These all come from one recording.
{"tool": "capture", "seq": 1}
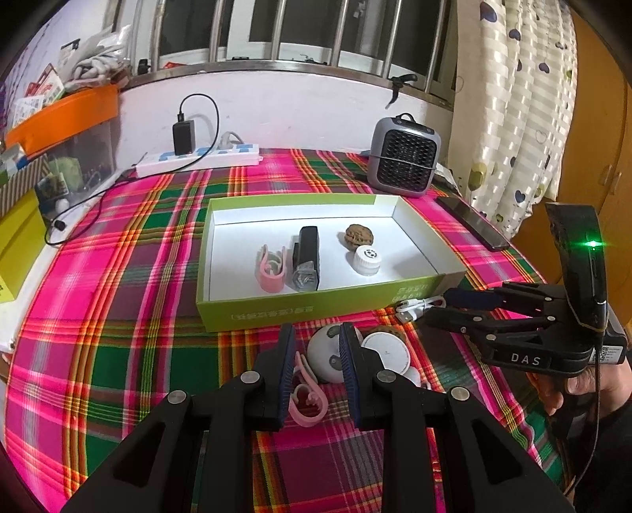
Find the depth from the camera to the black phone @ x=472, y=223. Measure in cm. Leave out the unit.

36.3

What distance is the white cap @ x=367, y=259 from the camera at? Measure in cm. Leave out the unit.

22.5

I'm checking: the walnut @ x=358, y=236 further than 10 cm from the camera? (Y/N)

Y.

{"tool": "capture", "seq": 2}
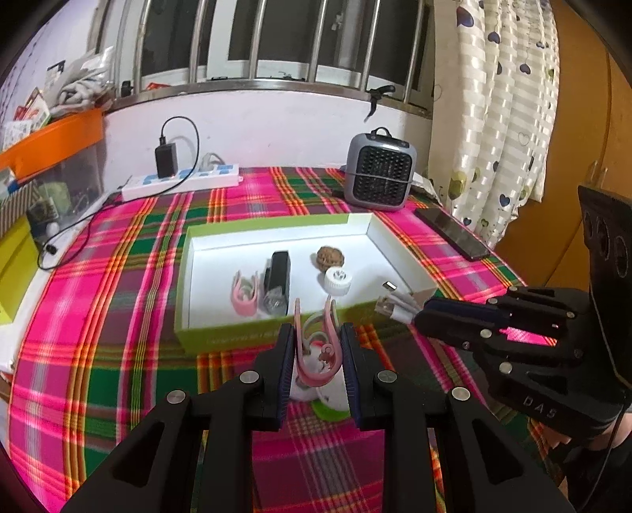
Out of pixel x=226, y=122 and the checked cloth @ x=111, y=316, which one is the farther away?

pixel x=226, y=122

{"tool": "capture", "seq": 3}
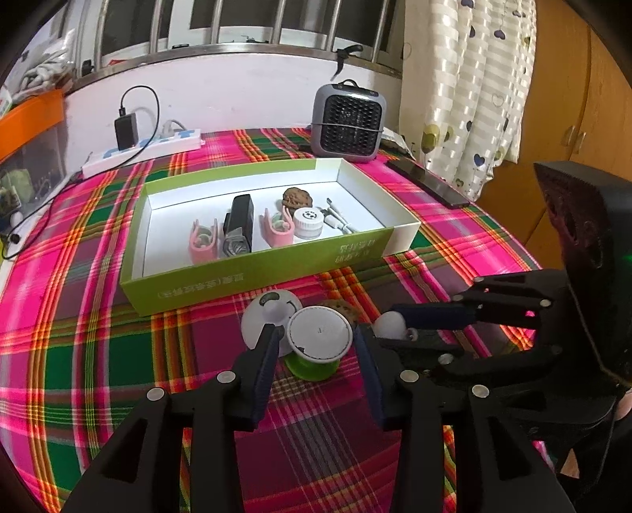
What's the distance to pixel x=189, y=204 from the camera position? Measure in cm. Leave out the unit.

23.5

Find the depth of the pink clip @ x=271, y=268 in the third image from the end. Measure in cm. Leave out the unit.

20.5

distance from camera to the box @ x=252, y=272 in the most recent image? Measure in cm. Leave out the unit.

15.6

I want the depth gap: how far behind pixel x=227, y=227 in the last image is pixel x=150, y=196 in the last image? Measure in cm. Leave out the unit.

3.2

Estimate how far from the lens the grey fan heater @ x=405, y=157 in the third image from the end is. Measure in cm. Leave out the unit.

35.5

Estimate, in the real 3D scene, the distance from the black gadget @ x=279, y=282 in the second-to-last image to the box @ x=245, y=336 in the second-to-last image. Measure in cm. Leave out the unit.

5.9

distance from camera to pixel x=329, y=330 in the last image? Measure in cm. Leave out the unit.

12.3

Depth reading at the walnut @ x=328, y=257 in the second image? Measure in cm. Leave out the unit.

25.8

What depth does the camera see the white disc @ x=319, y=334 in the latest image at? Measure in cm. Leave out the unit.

12.0

